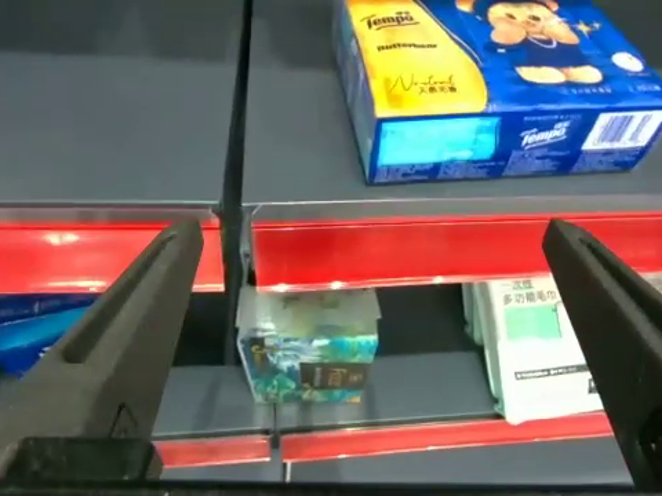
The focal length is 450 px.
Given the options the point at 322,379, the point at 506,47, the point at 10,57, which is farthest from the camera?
the point at 322,379

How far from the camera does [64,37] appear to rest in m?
0.312

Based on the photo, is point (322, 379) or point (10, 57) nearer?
point (10, 57)

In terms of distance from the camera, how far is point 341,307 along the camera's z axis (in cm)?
43.8

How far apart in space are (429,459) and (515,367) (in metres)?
0.171

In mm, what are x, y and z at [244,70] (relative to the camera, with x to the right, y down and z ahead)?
(-61, -126, 321)

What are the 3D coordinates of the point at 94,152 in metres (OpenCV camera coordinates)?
(-0.130, -0.053, 0.249)

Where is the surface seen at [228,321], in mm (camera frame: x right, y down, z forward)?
(-149, 108, 660)

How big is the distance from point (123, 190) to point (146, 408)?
6.86 inches

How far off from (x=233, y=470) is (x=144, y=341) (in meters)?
0.582

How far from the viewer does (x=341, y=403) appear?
1.945ft

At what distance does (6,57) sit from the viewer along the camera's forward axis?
29.5 cm

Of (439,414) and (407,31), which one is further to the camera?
(439,414)

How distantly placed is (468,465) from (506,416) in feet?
0.300

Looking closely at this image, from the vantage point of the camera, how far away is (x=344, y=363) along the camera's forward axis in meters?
0.478

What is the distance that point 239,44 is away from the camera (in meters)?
0.325

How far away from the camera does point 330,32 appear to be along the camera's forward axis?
346 mm

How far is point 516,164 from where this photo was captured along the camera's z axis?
24.5 centimetres

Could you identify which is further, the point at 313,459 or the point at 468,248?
the point at 313,459

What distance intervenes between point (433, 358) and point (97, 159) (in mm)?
523

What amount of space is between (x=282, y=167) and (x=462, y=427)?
48.5 cm

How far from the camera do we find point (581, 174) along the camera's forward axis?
0.259 meters

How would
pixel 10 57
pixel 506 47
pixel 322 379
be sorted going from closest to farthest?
pixel 506 47
pixel 10 57
pixel 322 379
